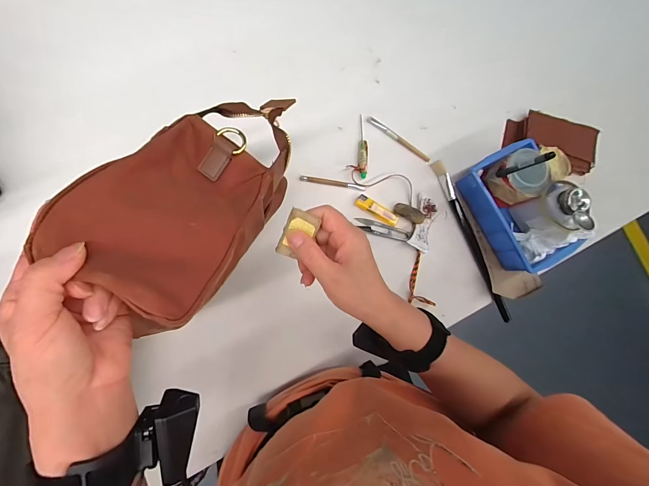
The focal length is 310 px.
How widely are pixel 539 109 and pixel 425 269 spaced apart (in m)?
0.39

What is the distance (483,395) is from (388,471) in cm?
16.0

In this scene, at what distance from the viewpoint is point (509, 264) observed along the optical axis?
1.711 ft

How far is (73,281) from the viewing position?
202 millimetres

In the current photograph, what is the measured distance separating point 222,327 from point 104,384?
0.885ft

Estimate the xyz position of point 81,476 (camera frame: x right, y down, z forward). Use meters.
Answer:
(-0.158, 0.153, 0.201)

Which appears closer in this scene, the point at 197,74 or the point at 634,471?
the point at 634,471

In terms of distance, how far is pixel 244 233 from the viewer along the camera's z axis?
0.28m

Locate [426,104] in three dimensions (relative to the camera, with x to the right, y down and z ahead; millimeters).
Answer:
(188, -255, 568)

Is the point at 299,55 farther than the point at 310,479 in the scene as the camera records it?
Yes

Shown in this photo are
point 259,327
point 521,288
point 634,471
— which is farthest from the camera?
point 521,288

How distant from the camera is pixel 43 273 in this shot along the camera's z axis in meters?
0.19

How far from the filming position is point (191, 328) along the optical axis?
469 millimetres

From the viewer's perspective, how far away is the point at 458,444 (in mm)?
218

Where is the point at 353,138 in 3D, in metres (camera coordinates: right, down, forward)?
(0.051, -0.182, 0.538)

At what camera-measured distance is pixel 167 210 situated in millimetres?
242

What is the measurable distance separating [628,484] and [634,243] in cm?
174.7

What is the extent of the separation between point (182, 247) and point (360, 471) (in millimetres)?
212

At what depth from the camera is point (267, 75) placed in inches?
21.40

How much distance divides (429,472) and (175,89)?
614mm

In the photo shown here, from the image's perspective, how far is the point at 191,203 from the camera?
0.25 m

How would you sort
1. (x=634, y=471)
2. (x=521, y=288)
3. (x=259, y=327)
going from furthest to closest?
(x=521, y=288) → (x=259, y=327) → (x=634, y=471)

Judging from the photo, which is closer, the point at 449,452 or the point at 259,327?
the point at 449,452
